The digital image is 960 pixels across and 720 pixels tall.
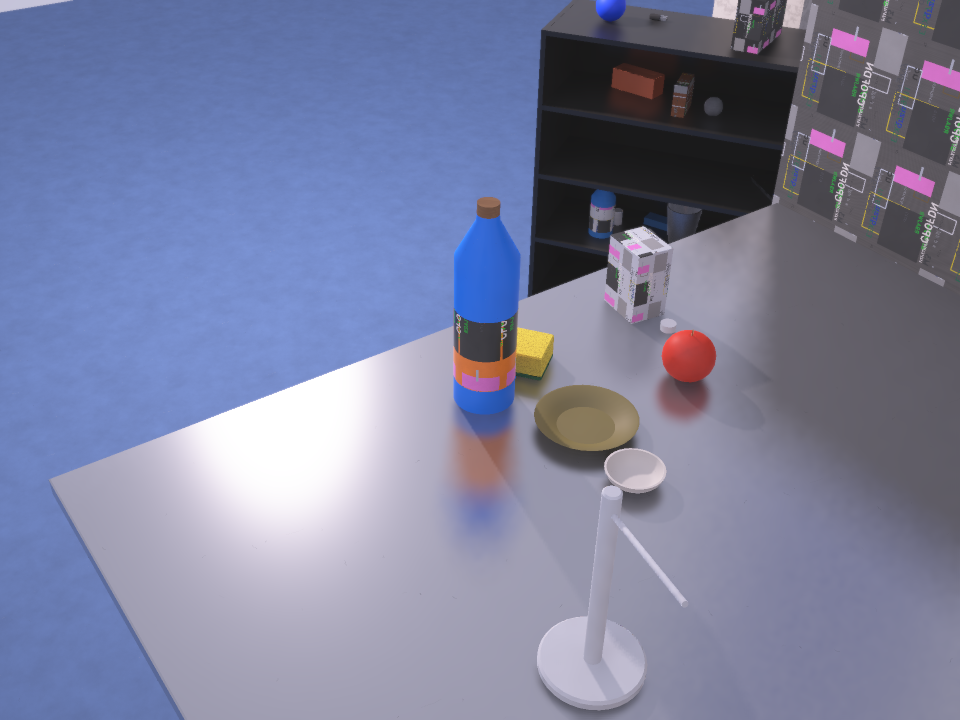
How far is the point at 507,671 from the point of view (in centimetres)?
114.5

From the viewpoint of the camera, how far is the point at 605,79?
260.3 cm

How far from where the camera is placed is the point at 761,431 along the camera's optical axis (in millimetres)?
1482

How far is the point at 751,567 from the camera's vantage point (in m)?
1.274

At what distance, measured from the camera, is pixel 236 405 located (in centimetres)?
267.8

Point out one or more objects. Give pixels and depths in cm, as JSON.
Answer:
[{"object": "bowl", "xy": [635, 470], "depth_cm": 140.5}, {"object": "box", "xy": [638, 274], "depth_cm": 164.1}]

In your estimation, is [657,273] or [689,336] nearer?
[689,336]

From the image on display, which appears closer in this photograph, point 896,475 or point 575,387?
point 896,475

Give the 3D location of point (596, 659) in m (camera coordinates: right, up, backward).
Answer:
(0.124, -0.319, -1.133)

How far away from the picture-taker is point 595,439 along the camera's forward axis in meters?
1.456

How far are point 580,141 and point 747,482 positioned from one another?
4.962 ft

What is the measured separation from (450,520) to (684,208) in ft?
5.074

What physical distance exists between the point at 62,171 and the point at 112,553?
2802 millimetres

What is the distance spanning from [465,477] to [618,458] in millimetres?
204

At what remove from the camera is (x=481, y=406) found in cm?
149.4

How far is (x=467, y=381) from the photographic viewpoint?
1477mm

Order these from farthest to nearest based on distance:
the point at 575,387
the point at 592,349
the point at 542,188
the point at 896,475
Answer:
the point at 542,188, the point at 592,349, the point at 575,387, the point at 896,475

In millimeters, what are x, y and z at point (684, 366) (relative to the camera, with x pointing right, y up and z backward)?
(294, -9, -1530)
